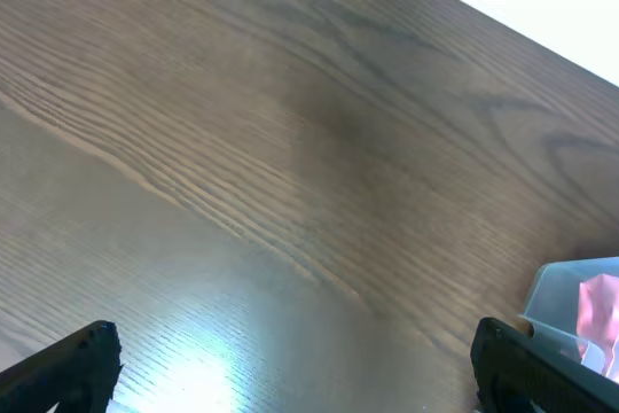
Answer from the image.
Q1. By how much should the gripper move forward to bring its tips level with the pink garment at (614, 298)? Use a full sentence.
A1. Projected onto the approach axis, the distance from the fingertips to the pink garment at (614, 298) comes to 0.182 metres.

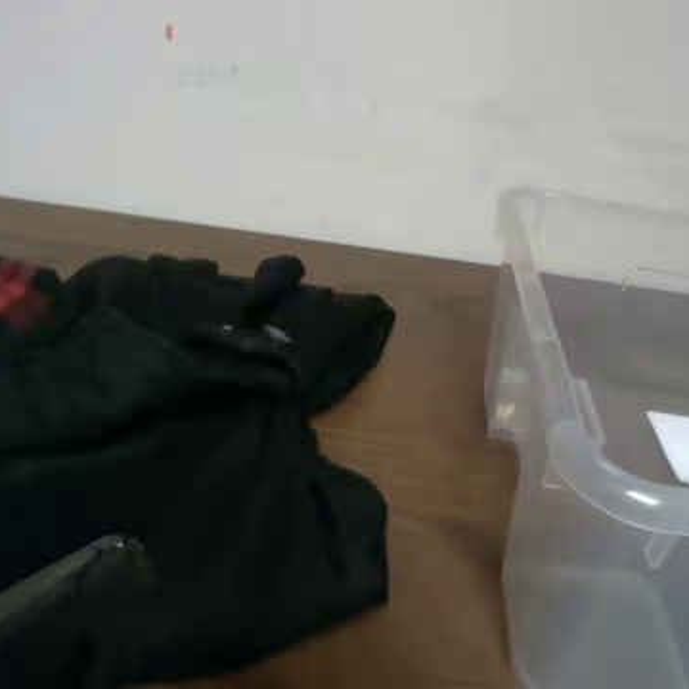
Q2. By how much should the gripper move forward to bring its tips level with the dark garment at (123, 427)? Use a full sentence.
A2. Projected onto the approach axis, the distance from the fingertips to the dark garment at (123, 427) comes to 0.154 metres.

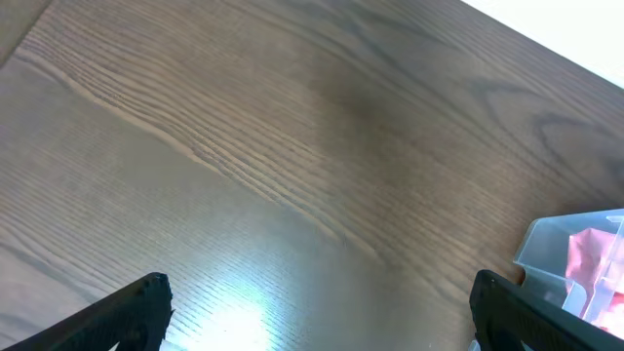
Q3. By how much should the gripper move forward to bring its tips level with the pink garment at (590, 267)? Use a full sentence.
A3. Projected onto the approach axis, the distance from the fingertips to the pink garment at (590, 267) comes to 0.174 metres.

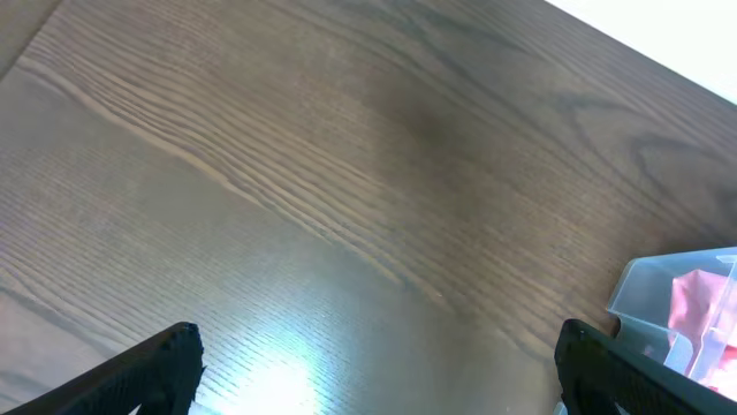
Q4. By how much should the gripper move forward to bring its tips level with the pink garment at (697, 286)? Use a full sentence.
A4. Projected onto the approach axis, the distance from the fingertips to the pink garment at (697, 286) comes to 0.193 metres.

